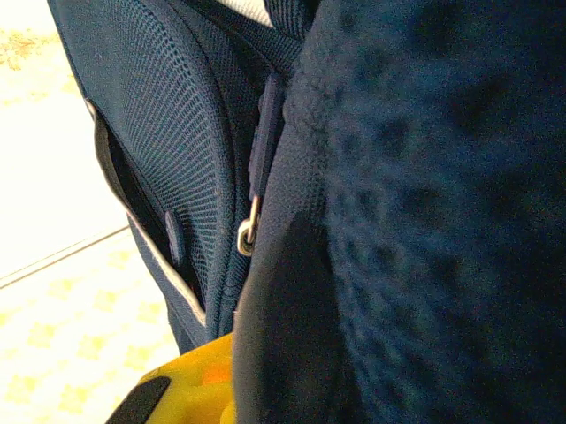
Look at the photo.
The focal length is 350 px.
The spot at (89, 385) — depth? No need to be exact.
66 centimeters from the camera.
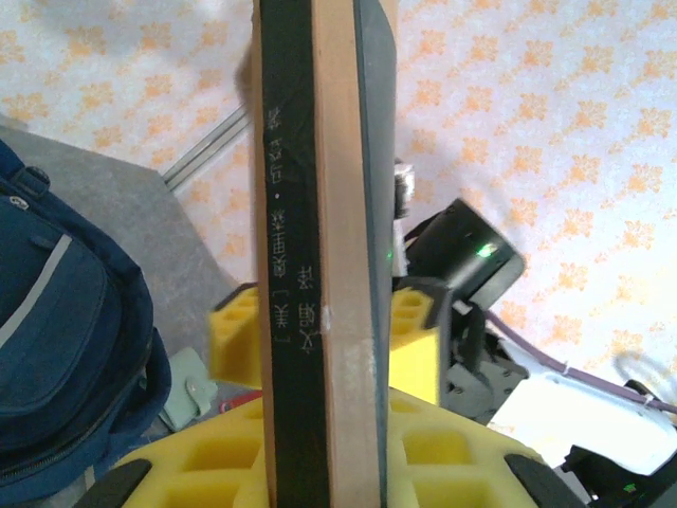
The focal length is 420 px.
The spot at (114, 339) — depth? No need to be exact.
41 centimeters from the camera.
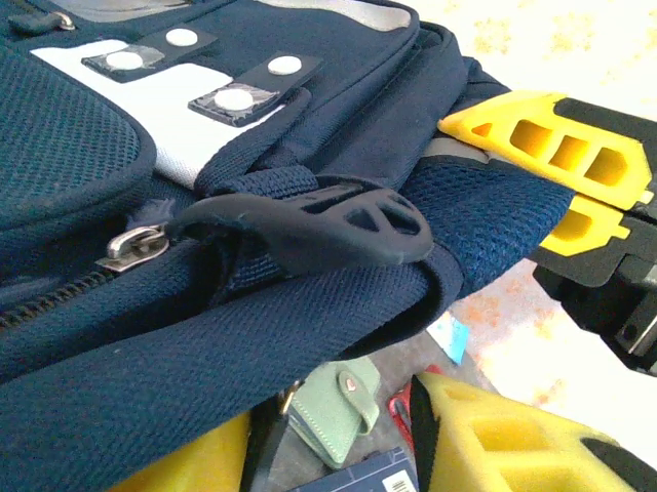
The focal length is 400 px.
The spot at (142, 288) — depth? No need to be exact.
7 centimeters from the camera.
